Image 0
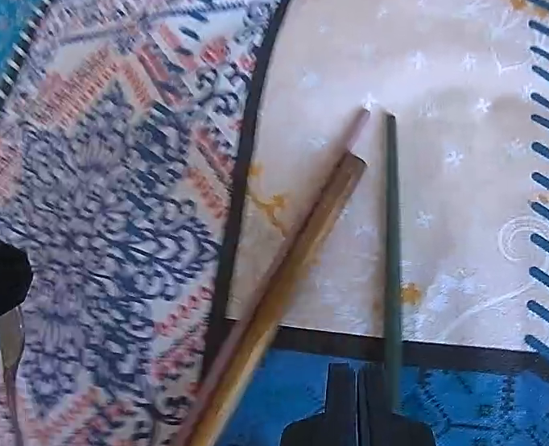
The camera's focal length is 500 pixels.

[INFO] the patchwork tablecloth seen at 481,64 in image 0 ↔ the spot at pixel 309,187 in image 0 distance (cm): 7.3
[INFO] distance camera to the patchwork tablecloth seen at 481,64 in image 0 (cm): 15.4
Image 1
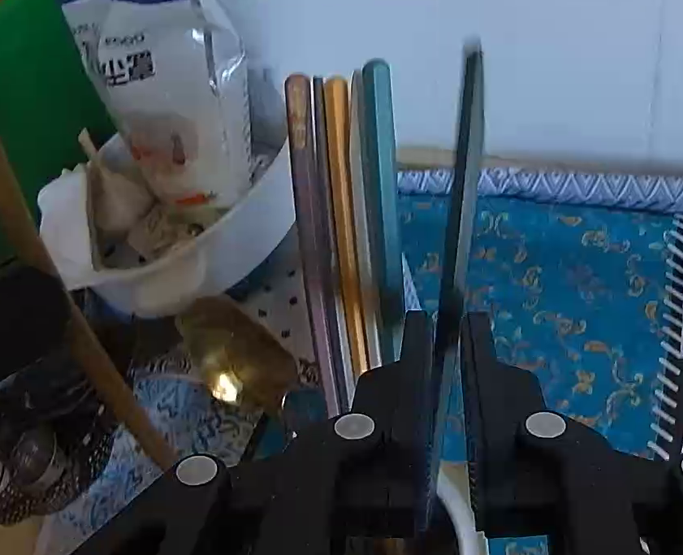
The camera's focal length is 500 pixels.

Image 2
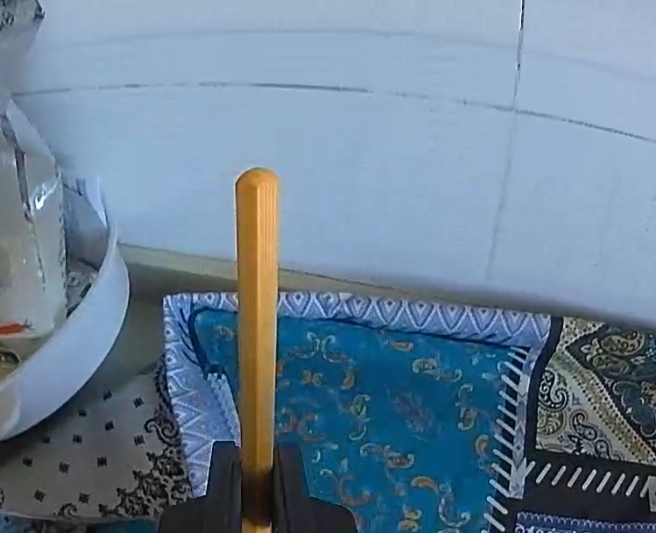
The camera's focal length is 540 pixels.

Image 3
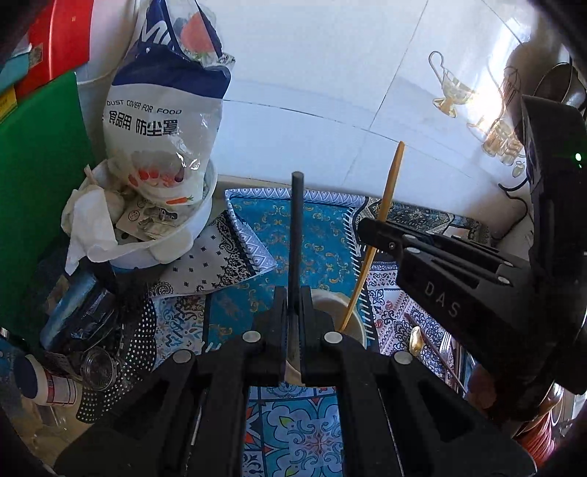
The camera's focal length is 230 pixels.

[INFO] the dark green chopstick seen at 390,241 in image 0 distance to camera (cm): 14.9
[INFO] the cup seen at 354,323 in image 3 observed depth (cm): 20.0
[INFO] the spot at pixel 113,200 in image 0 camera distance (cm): 19.8
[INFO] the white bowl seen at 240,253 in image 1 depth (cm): 27.8
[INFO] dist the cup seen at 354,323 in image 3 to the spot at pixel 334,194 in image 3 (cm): 21.4
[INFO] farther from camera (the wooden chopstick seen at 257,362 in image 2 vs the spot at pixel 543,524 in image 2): spot at pixel 543,524 in image 2
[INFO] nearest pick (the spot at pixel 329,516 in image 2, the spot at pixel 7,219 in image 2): spot at pixel 329,516 in image 2
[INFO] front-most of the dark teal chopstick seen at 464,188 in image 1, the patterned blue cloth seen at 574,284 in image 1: dark teal chopstick
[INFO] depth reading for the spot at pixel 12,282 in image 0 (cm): 12.3
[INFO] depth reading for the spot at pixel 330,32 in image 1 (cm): 28.9
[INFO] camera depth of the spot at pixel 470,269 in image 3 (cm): 8.0
